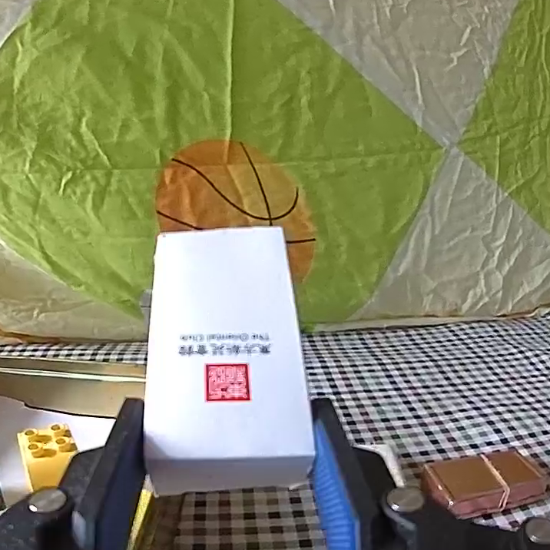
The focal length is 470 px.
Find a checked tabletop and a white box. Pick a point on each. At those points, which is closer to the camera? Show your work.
Checked tabletop: pixel (508, 382), depth ≈ 37.8 cm
White box: pixel (229, 359), depth ≈ 11.8 cm
Depths: 11.8 < 37.8
Answer: white box
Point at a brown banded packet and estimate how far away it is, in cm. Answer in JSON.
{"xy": [485, 479], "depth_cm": 22.9}
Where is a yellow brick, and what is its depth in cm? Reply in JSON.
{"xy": [46, 446], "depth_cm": 23.5}
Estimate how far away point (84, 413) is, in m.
0.34
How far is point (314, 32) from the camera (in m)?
0.41
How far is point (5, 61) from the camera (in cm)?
36.8
